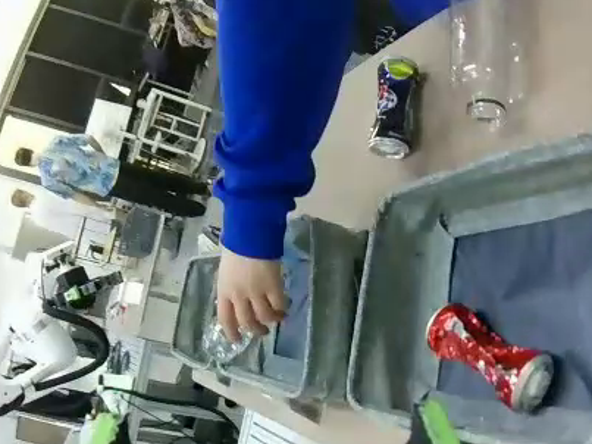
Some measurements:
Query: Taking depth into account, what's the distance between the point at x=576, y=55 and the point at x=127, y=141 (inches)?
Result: 210.2 in.
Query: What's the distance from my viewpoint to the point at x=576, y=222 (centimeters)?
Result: 40.7 cm.
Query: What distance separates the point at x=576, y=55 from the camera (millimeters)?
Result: 452 mm.
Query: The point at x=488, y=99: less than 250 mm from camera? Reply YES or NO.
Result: NO.
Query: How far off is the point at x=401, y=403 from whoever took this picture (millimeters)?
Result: 502 mm.
